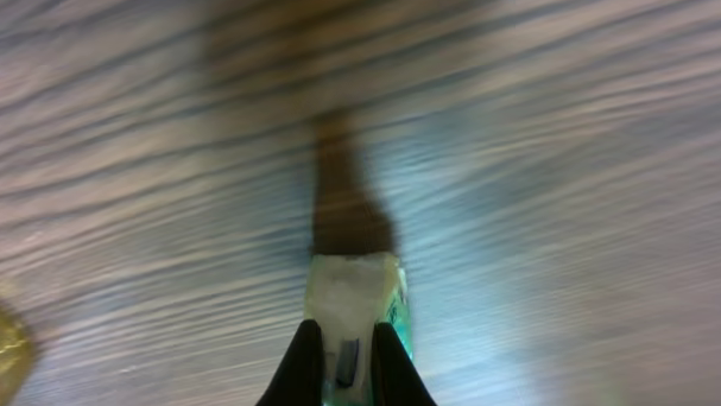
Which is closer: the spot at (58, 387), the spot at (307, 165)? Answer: The spot at (307, 165).
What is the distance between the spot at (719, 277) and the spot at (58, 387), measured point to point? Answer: 10.4 in.
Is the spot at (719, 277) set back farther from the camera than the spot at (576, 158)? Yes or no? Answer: Yes.
